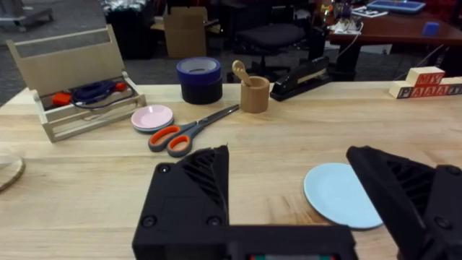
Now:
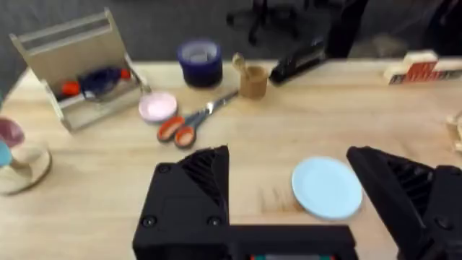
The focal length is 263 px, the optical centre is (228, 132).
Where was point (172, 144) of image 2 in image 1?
[165, 152]
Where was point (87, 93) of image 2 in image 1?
[78, 102]
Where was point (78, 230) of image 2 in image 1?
[39, 242]
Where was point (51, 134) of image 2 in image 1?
[31, 144]
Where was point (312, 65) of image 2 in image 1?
[314, 83]
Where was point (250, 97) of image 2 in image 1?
[251, 107]
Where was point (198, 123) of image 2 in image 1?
[194, 132]
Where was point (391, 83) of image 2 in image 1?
[399, 97]
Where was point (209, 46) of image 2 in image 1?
[209, 62]
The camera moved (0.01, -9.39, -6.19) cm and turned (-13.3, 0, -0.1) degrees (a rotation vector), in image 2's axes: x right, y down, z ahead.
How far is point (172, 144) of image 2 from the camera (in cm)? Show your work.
Same point in image 1: (165, 152)
Lens distortion: small
With the camera's turn undone = (165, 152) rotated by (13.3, 0, 0.1) degrees = (164, 90)
Parallax in y = 90 − 144 = -54 px
Pixels from centre = 90 − 132 = -42 px
Depth = (focal length × move down − pixels from centre × move ahead) ÷ parallax = (263 × (-9.39) − (-42) × (-6.19)) ÷ (-54) = (-2469.57 − 259.98) ÷ (-54) = -2729.55 ÷ (-54) = 50.5 cm
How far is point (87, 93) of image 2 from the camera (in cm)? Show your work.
Same point in image 1: (78, 102)
Lens distortion: small
With the camera's turn undone = (78, 102) rotated by (13.3, 0, 0.1) degrees = (70, 37)
Parallax in y = 37 − 93 = -56 px
Pixels from centre = 37 − 132 = -95 px
Depth = (focal length × move down − pixels from centre × move ahead) ÷ parallax = (263 × (-9.39) − (-95) × (-6.19)) ÷ (-56) = (-2469.57 − 588.05) ÷ (-56) = -3057.62 ÷ (-56) = 54.6 cm
